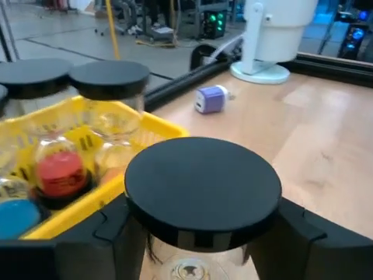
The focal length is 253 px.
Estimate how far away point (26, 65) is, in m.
0.151
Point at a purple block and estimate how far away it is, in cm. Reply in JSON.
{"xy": [211, 99], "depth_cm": 31.4}
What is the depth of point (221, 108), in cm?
32.7
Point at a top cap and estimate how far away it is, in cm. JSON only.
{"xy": [205, 210], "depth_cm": 6.8}
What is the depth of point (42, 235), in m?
0.110
